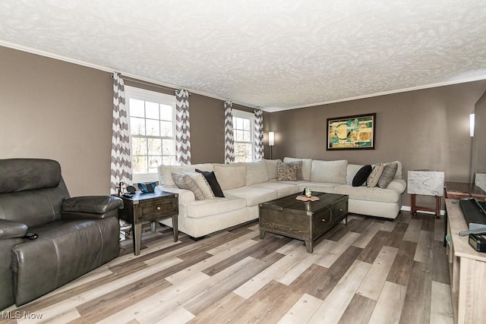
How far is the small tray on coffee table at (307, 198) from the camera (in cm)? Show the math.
Edges: (295, 198), (319, 199)
Real size parallel to the image plane: about 33.7 cm
Apparent size = sqrt((319 - 295)^2 + (199 - 198)^2) = 24 px
Focal length: about 230 px
Depth = focal length * real size / apparent size = 230 * 33.7 / 24 = 323.0 cm
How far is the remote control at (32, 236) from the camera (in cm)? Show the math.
Edges: (24, 235), (38, 237)
Real size parallel to the image plane: about 10.6 cm
Apparent size = sqrt((38 - 24)^2 + (237 - 235)^2) = 14 px
Depth = focal length * real size / apparent size = 230 * 10.6 / 14 = 174.1 cm
